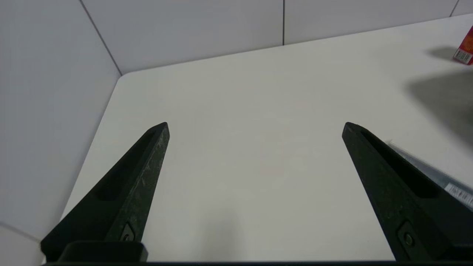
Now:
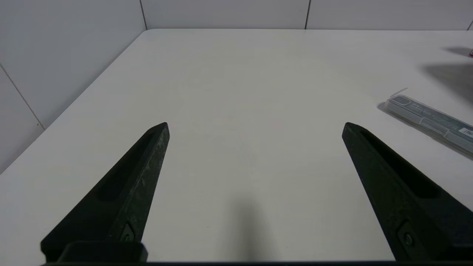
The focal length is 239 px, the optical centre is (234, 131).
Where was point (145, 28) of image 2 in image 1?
[120, 74]
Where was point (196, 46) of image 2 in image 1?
[175, 93]
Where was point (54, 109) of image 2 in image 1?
[51, 214]
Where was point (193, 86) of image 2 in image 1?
[180, 156]
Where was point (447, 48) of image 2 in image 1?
[430, 51]
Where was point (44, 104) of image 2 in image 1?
[40, 218]
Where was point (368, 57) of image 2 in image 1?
[351, 79]
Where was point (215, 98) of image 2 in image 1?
[203, 169]
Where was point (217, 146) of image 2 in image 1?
[213, 238]
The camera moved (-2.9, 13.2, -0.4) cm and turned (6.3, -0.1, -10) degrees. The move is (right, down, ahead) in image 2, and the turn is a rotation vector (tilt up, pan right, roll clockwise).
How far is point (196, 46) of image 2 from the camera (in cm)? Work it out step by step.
Match in image 1: (175, 93)
Lens distortion: small
Without the rotation = (175, 93) rotated by (-6.3, 0.1, 10) degrees = (181, 110)
Disparity in y = 110 - 46 = 64 px
Pixels from centre = 110 - 131 = -21 px
Depth = (focal length * move down - pixels from centre * move ahead) / disparity = (239 * 13.2 - (-21) * (-0.4)) / 64 = (3154.8 - 8.4) / 64 = 3146.4 / 64 = 49.2 cm
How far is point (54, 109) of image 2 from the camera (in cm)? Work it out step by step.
Match in image 1: (51, 214)
Lens distortion: small
Without the rotation = (51, 214) rotated by (-6.3, 0.1, 10) degrees = (30, 209)
Disparity in y = 209 - 109 = 100 px
Pixels from centre = 209 - 131 = 78 px
Depth = (focal length * move down - pixels from centre * move ahead) / disparity = (239 * 13.2 - 78 * (-0.4)) / 100 = (3154.8 - (-31.2)) / 100 = 3186 / 100 = 31.9 cm
